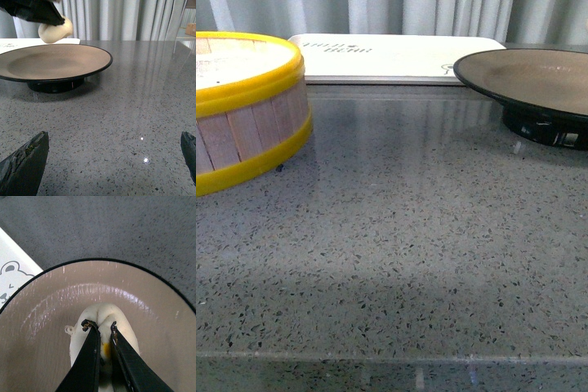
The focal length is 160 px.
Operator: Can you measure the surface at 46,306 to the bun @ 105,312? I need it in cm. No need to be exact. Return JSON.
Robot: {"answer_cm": 11}
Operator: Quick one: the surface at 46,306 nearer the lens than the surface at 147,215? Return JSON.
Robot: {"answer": true}
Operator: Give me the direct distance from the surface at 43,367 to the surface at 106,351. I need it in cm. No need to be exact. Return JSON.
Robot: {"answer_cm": 12}
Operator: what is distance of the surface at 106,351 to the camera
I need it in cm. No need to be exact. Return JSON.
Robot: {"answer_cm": 8}
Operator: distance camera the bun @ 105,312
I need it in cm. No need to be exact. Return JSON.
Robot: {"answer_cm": 10}
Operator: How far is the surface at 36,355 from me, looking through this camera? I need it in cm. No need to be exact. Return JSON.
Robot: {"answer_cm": 17}
